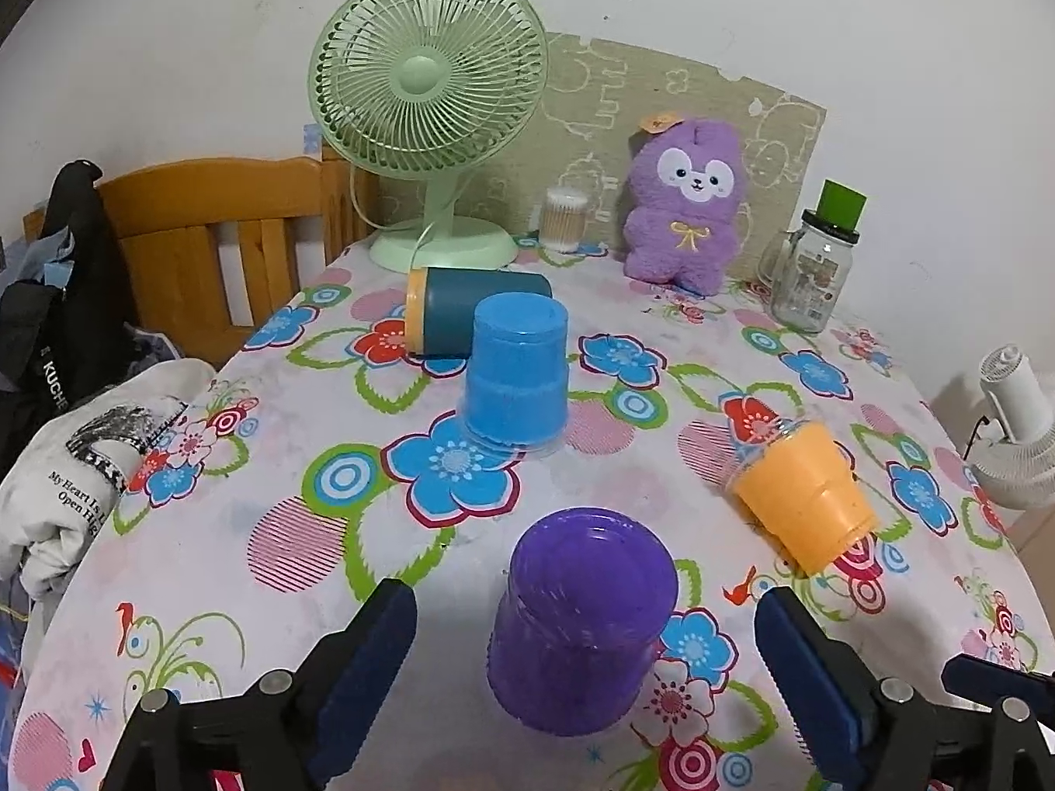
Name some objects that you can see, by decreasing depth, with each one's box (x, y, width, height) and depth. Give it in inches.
1. cotton swab container: [539, 186, 51, 67], 21.0 in
2. glass jar: [769, 211, 89, 122], 18.5 in
3. purple plush toy: [624, 120, 121, 176], 18.4 in
4. dark teal cylinder: [404, 267, 148, 91], 12.5 in
5. blue plastic cup: [462, 292, 106, 159], 10.1 in
6. orange plastic cup: [726, 421, 151, 155], 9.3 in
7. purple plastic cup: [488, 508, 190, 228], 5.2 in

